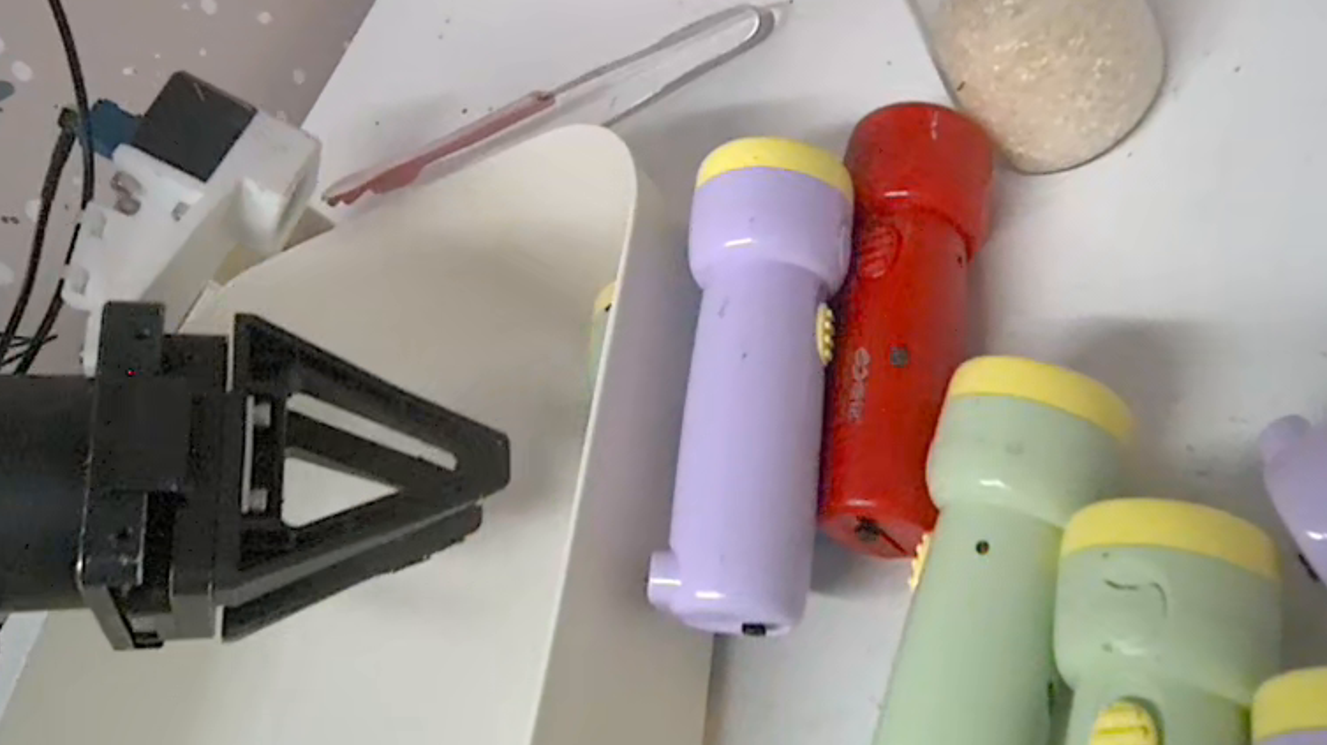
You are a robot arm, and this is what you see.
- Which of the red flashlight or the green torch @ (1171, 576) does not have the other one to its left, from the camera's view?
[1] the red flashlight
[2] the green torch
- 1
- Suppose a radar at the camera lens pinged once. Would the echo off the green torch arrive before the echo off the red flashlight?
[1] no
[2] yes
- 2
- If a horizontal line sweeps down the photo from its top edge, which would it touch first, the green torch or the red flashlight?
[1] the green torch
[2] the red flashlight
- 2
- Copying the photo's arrangement of the red flashlight and the green torch onto a shelf, which side would the green torch occupy, right or left?
[1] right
[2] left
- 1
